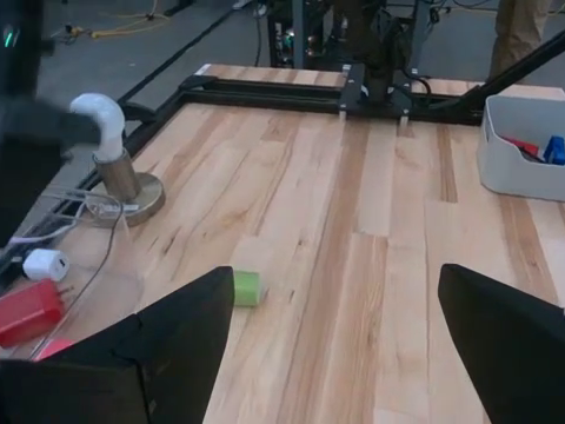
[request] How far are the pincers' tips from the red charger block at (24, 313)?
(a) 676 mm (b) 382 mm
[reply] (b)
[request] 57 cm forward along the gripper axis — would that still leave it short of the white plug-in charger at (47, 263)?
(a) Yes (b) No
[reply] (b)
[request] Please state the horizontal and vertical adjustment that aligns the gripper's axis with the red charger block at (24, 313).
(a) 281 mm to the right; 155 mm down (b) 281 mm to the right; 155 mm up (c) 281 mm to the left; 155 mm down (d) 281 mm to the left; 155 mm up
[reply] (c)
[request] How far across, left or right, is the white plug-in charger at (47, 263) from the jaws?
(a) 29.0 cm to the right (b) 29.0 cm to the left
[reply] (b)
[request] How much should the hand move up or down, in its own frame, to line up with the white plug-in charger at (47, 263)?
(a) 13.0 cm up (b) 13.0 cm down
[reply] (b)
